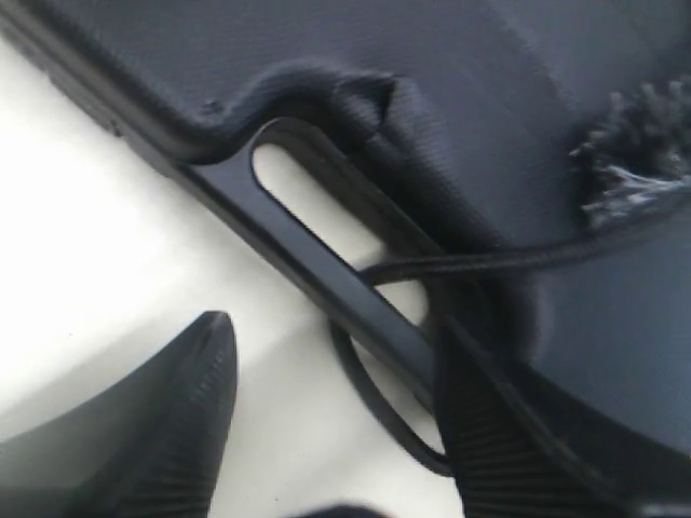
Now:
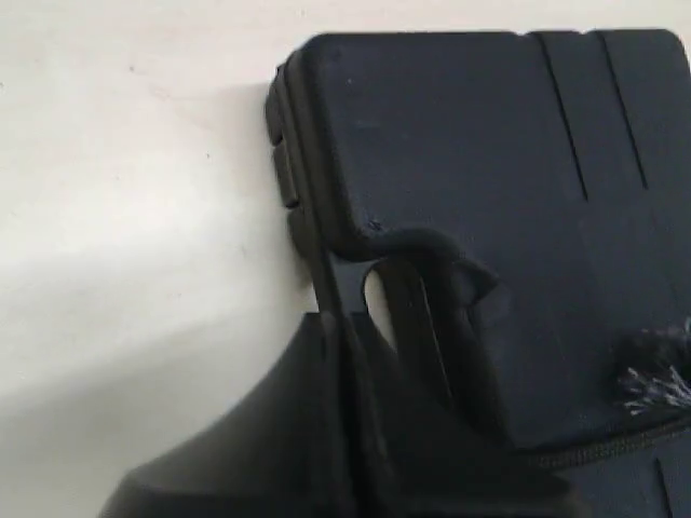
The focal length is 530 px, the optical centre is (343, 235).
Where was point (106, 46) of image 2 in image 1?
out of view
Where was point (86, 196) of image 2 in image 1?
out of view
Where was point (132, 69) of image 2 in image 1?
out of view
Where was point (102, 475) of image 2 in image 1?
out of view
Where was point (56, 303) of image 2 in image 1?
out of view
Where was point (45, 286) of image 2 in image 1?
out of view
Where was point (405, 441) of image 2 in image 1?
on the gripper
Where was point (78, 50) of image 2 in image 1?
out of view
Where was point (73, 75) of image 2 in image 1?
out of view
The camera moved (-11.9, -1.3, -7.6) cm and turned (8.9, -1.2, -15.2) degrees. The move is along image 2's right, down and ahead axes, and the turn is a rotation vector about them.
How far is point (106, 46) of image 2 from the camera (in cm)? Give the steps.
In image 1: out of view, so can't triangulate
Depth by eye ≈ 21.5 cm
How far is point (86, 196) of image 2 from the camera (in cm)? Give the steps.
In image 1: out of view, so can't triangulate
Depth by eye ≈ 20.3 cm
